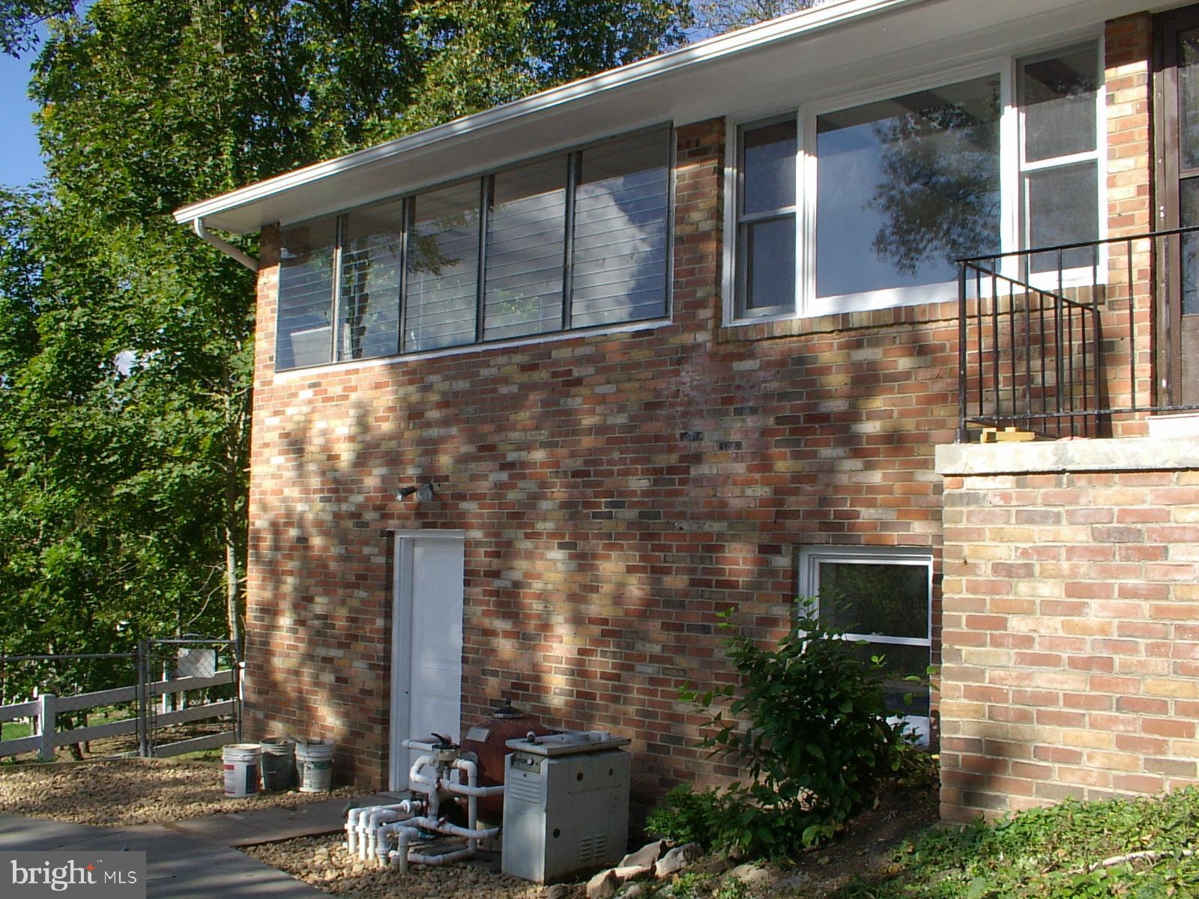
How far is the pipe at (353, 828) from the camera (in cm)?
800.4
